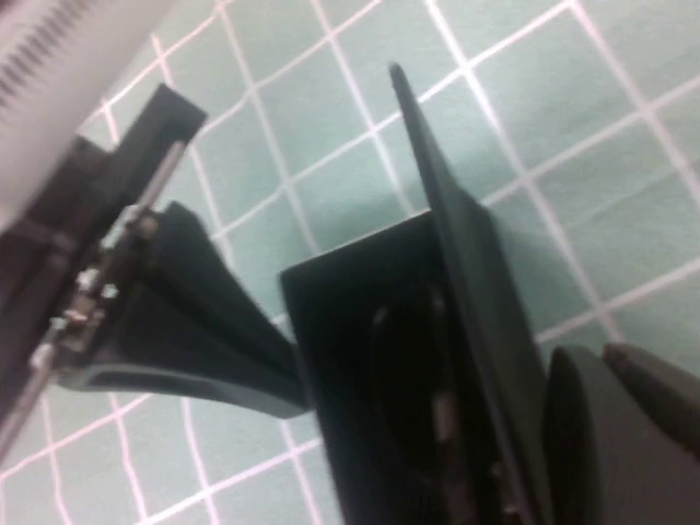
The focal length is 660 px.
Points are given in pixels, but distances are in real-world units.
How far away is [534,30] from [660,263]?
0.102 meters

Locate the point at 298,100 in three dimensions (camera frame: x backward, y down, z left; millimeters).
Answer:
(-304, -81, 23)

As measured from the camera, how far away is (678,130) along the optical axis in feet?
0.731

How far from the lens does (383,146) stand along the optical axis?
27.8 cm

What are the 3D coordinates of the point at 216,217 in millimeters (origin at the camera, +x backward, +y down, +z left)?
(-314, -28, 62)

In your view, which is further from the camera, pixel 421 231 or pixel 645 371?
pixel 421 231

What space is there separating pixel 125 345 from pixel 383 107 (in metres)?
0.154

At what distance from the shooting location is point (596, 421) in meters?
0.086

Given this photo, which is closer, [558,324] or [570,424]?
[570,424]

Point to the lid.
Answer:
[459, 240]

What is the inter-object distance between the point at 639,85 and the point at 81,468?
293 mm

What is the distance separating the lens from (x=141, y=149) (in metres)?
0.195

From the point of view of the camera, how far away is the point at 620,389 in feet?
0.309

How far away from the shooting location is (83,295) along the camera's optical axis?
7.27 inches

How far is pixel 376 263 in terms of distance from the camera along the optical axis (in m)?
0.211

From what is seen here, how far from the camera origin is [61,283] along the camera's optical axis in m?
0.181

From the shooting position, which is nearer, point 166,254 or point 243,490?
point 166,254

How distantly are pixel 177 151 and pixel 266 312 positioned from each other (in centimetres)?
10.6
